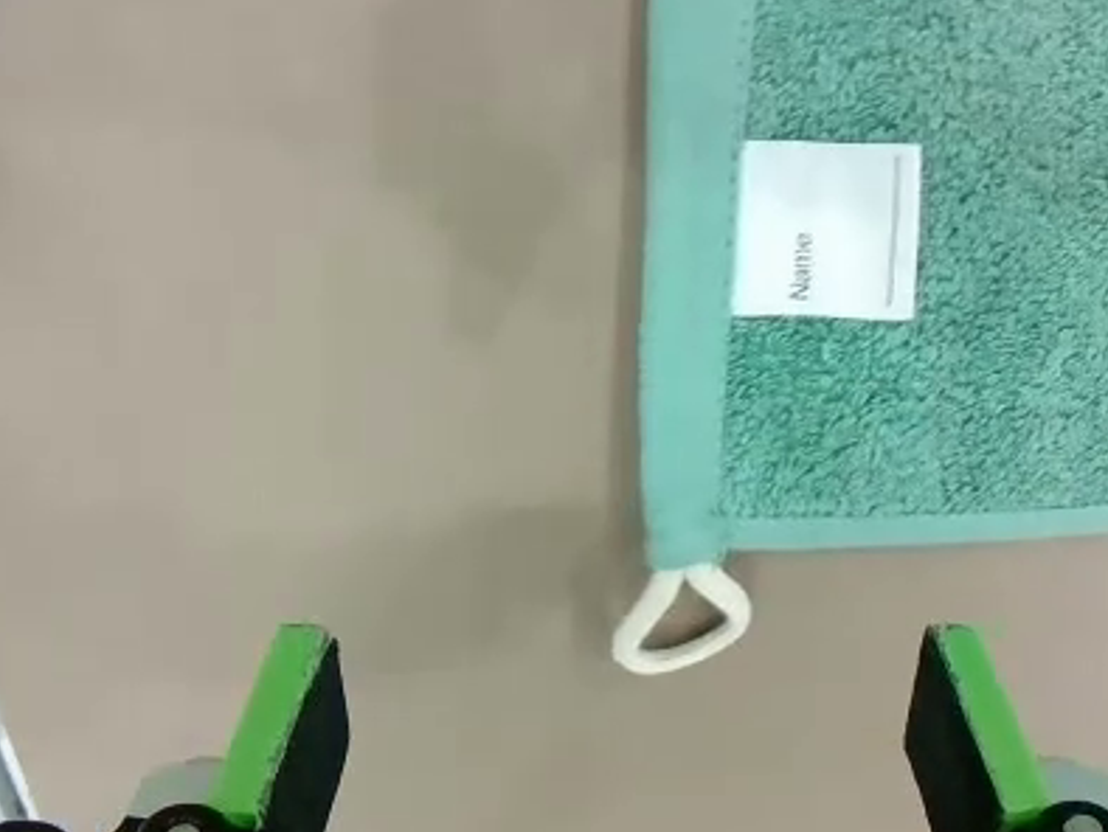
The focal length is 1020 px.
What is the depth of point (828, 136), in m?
0.173
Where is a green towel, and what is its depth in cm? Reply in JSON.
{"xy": [1098, 63], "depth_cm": 16.8}
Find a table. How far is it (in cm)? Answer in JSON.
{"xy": [257, 116], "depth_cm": 16.7}
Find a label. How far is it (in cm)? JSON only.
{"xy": [831, 231], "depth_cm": 17.7}
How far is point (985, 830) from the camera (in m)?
0.098
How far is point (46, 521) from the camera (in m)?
0.195
